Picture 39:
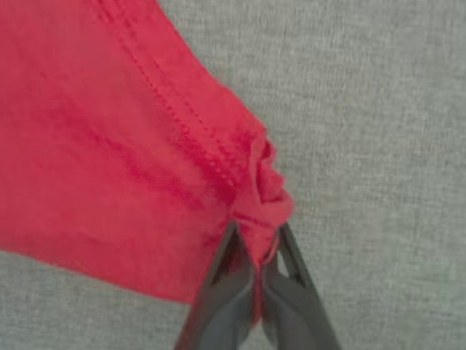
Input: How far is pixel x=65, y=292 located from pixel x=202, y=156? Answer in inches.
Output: 2.8 inches.
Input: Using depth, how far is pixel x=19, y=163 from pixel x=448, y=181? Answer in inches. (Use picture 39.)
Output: 5.7 inches.
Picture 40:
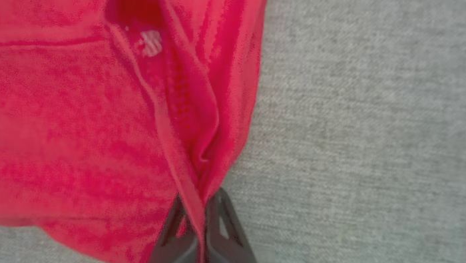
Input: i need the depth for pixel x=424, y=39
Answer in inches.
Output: 4.1 inches.
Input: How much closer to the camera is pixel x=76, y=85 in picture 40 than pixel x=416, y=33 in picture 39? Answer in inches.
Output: 0.9 inches.
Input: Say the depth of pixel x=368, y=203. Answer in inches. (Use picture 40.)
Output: 4.1 inches.
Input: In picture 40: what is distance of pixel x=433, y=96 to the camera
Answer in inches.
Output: 4.1 inches.
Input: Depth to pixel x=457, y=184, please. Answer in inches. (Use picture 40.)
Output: 4.0 inches.
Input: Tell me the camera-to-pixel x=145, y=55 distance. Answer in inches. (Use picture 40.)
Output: 4.2 inches.
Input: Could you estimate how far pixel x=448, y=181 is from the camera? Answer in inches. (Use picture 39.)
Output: 5.2 inches.
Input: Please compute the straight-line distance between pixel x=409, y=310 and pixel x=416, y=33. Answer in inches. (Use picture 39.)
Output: 3.7 inches.
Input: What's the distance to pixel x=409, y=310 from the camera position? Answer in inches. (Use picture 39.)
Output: 5.3 inches.
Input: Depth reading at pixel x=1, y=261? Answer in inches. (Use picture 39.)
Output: 5.7 inches.
